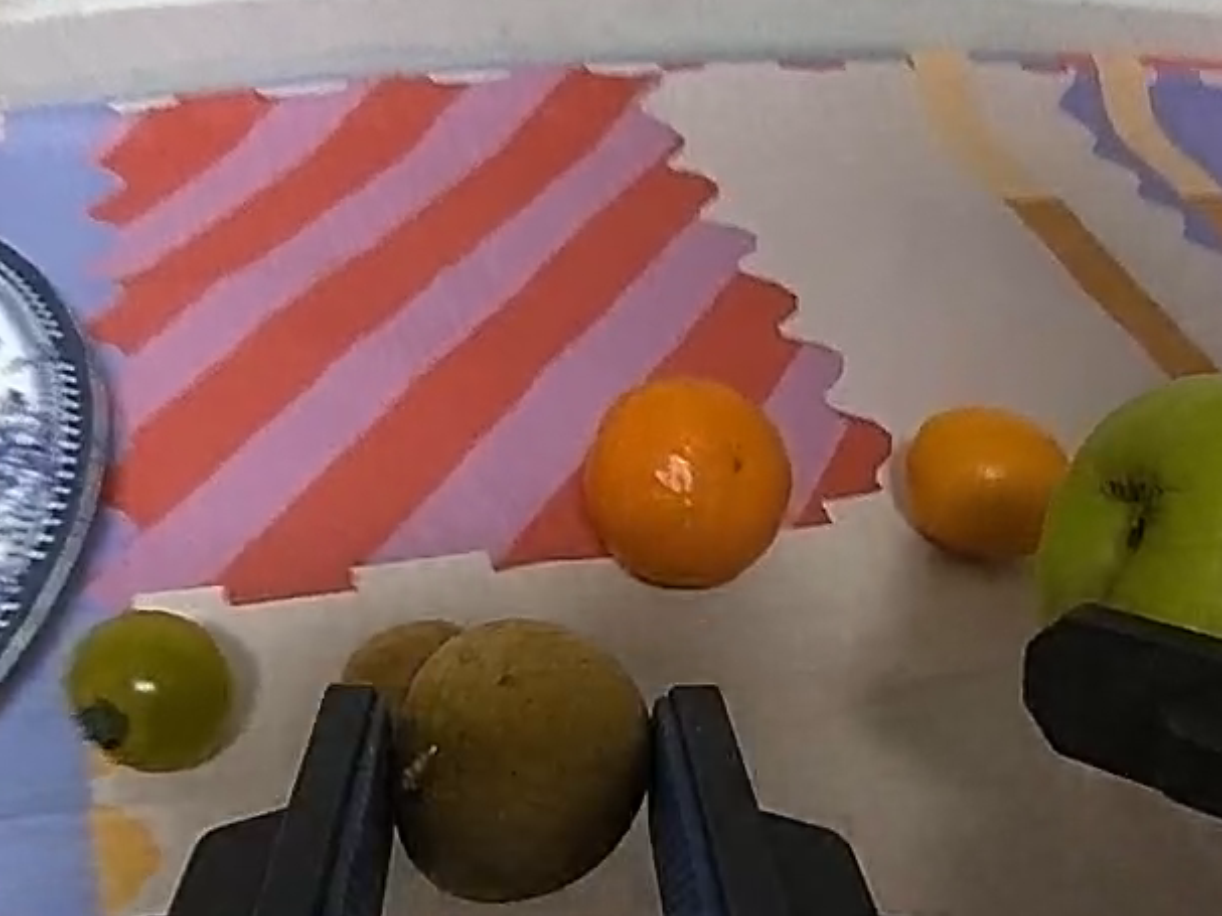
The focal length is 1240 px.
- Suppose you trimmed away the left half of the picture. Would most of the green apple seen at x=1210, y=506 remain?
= yes
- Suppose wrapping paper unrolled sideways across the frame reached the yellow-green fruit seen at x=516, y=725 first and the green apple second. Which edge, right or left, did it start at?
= left
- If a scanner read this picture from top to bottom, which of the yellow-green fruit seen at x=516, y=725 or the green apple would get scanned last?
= the yellow-green fruit
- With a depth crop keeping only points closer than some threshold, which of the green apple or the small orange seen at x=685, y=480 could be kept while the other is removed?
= the green apple
